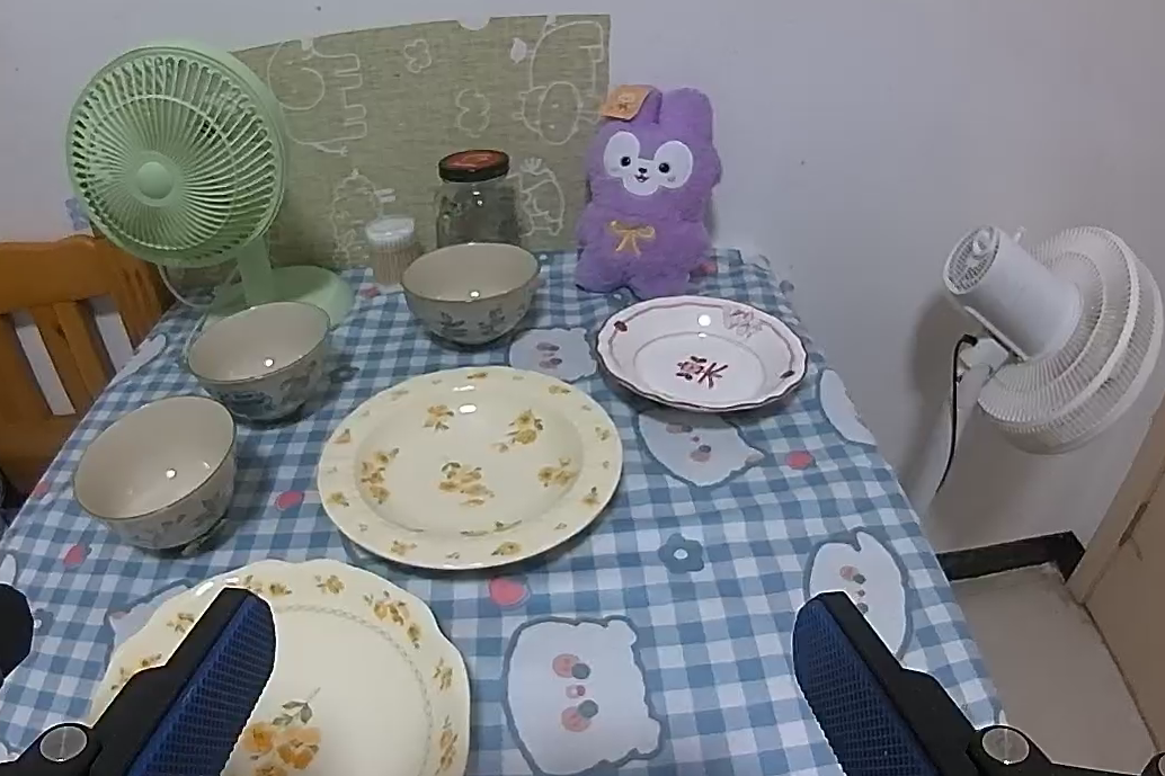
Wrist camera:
For someone facing the lens head-on, which arm, left or right, would have to reach across their body to touch the green desk fan at (177, 154)? Format: JSON
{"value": "left"}
If the robot turned its wrist camera as little as possible so that the white floor fan at (1073, 312) ended up dead centre, would it turn right or left? Format: JSON
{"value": "right"}
If a zoomed-in crop is centered on the green desk fan at (177, 154) and I want it on the white floor fan at (1073, 312) instead, which way do I slide the crop, right or left? Format: JSON
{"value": "right"}
